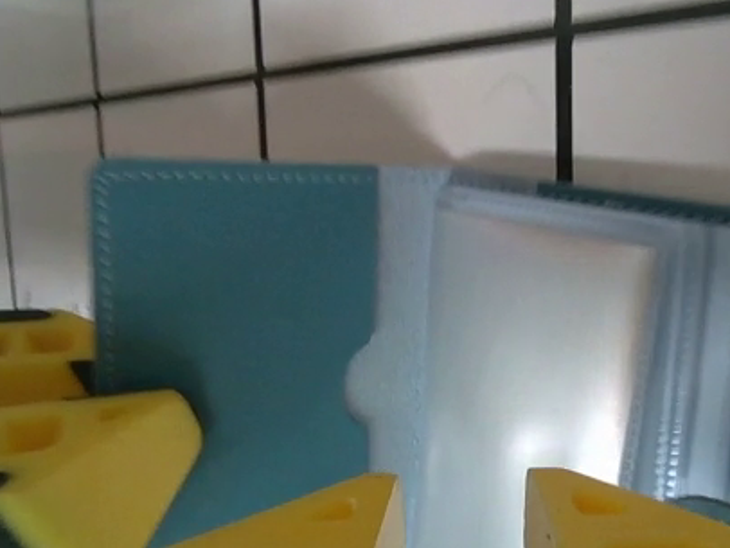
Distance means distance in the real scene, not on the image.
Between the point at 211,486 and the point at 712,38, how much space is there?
0.456 feet

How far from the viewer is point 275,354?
0.168m

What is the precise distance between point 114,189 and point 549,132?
0.287 feet

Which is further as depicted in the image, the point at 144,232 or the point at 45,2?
the point at 45,2

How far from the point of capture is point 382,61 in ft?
0.575

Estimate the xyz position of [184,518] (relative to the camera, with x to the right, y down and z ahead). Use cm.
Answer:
(-3.9, 5.3, 16.3)

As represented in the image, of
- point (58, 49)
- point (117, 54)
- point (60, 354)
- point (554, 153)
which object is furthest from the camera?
point (58, 49)

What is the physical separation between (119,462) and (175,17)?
152 millimetres

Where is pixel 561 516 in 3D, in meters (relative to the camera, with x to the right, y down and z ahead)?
(0.021, 0.026, 0.074)

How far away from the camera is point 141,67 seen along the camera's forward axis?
254mm

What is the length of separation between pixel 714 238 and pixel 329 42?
11.1cm

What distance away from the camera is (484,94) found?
0.505ft

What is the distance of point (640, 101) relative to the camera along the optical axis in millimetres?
129

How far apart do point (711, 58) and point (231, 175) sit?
0.097 metres

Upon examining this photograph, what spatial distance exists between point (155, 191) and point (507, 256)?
0.075 metres

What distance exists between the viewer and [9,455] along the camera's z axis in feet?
0.447

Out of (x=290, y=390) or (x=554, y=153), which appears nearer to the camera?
(x=554, y=153)

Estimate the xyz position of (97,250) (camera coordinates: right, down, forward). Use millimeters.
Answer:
(-52, -5, 146)

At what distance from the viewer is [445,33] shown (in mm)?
159

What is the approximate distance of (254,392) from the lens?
0.167 metres

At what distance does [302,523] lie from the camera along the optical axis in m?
0.077

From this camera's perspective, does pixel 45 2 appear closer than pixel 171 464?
No

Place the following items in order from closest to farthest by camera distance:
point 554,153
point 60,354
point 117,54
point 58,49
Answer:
point 554,153 < point 60,354 < point 117,54 < point 58,49
